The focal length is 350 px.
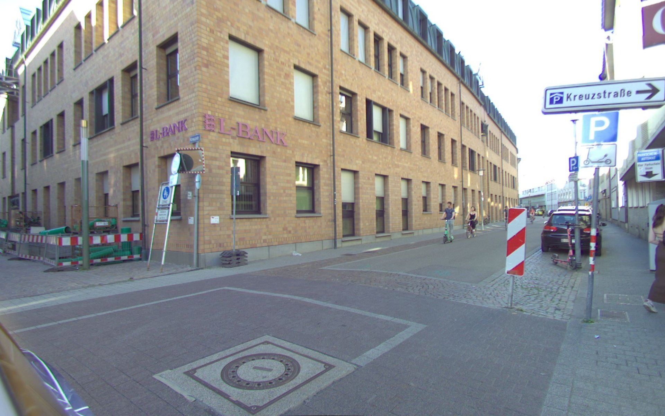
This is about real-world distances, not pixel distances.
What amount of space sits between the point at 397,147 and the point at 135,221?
549 inches

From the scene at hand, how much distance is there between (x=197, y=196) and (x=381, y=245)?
31.1 feet

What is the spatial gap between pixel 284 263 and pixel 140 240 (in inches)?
210

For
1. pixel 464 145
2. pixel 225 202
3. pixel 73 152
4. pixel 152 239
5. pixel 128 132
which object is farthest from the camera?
pixel 464 145

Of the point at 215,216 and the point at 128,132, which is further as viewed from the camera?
the point at 128,132

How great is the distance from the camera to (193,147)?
1048 cm

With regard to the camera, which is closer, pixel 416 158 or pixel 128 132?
pixel 128 132

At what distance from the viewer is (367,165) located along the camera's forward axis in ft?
57.7

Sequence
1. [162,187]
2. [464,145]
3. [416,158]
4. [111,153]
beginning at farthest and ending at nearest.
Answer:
1. [464,145]
2. [416,158]
3. [111,153]
4. [162,187]

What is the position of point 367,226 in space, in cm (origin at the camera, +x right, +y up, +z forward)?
(202, -97, 1741)

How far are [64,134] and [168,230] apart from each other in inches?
602

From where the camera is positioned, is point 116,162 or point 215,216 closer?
point 215,216

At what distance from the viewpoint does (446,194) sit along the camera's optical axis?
1041 inches

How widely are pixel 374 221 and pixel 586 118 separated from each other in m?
13.3

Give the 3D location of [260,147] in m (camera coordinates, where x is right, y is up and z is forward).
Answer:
(-2.33, 2.02, 12.14)

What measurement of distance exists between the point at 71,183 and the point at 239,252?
13.0 metres

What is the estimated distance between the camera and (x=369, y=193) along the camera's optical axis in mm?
17657

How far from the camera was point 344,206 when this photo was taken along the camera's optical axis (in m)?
17.3

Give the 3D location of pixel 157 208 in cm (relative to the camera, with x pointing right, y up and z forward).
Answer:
(-582, -7, 1184)

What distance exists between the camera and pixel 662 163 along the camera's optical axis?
8176mm

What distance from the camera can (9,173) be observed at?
90.9ft

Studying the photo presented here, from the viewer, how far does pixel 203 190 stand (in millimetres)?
10350

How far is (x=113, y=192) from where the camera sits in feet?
47.1
